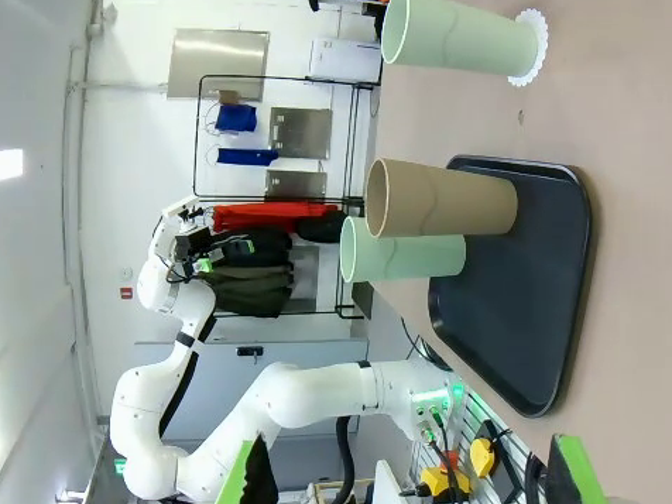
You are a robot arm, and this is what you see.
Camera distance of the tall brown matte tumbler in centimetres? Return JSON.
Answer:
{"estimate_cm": 50.7}
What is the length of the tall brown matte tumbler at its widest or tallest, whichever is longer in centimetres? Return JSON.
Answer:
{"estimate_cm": 17.0}
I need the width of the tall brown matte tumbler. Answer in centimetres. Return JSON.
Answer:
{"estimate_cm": 6.8}
